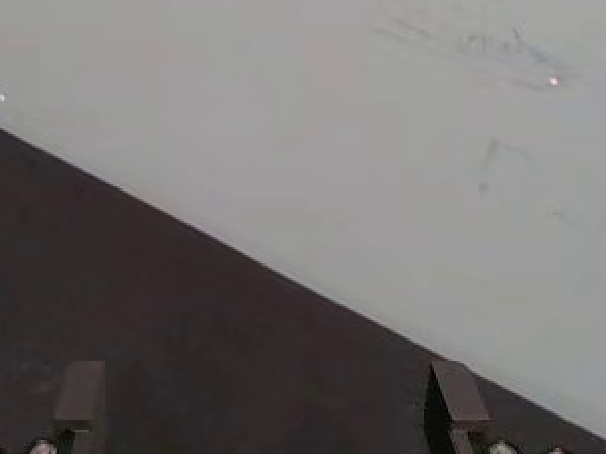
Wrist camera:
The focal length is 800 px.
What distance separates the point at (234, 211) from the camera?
Around 43.4 centimetres.
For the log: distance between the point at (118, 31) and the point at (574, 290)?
The distance is about 26.6 centimetres.
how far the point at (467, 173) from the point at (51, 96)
Around 22.7 centimetres, point to point.
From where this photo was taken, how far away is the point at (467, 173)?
I'd say 39.6 centimetres.
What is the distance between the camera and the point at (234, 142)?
41.7 centimetres, roughly.
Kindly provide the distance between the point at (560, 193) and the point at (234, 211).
I'd say 16.6 centimetres.
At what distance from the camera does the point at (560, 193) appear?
Its depth is about 39.1 centimetres.
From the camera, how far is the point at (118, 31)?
40.5 centimetres or so.
